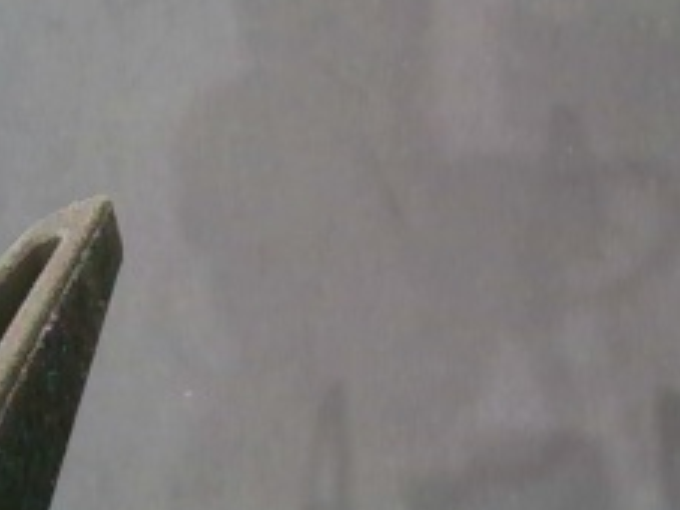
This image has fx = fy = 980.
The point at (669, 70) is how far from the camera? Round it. 12 inches
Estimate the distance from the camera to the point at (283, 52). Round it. 13 inches
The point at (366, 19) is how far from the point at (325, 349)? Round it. 4 inches
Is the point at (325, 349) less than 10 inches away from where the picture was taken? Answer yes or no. no
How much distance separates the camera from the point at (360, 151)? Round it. 12 inches
